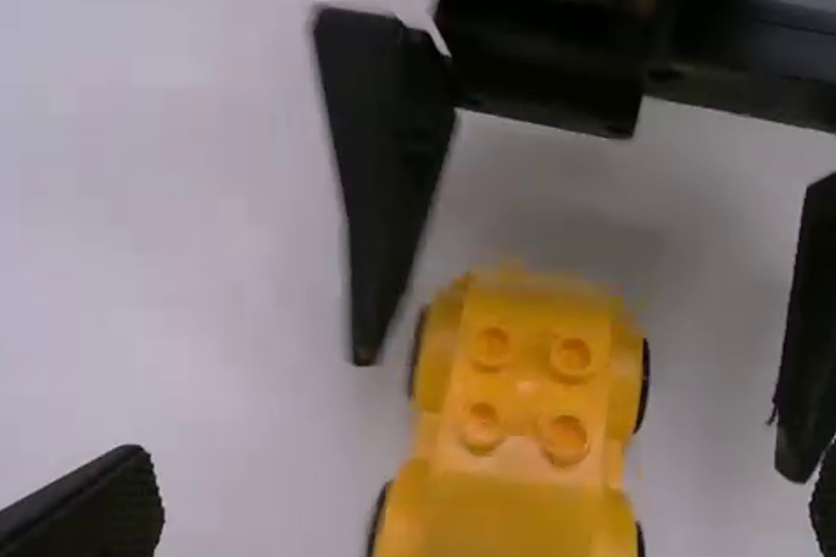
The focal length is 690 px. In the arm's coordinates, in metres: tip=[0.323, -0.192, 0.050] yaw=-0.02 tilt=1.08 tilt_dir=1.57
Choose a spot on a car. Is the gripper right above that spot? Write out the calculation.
Car: at (509, 508)
Spot straight below the gripper: (497, 549)
Gap right in the image ≈ 0.003 m
Gap up in the image ≈ 0.006 m
Image right, in the arm's axes = (cos(yaw), sin(yaw)) = (cos(-0.02), sin(-0.02)) = (1.000, -0.020)
Image up, in the arm's axes = (-sin(yaw), cos(yaw)) = (0.020, 1.000)
Move = gap right × image right + gap up × image up = 0.003 × (1.000, -0.020) + 0.006 × (0.020, 1.000) = (0.003, 0.006) m
Target = tip + move = (0.323, -0.192) + (0.003, 0.006) = (0.326, -0.186) m
Length of the move = √(0.003² + 0.006²) = 0.007 m
Lined up (within 0.02 m)? 0.007 < 0.02, so yes
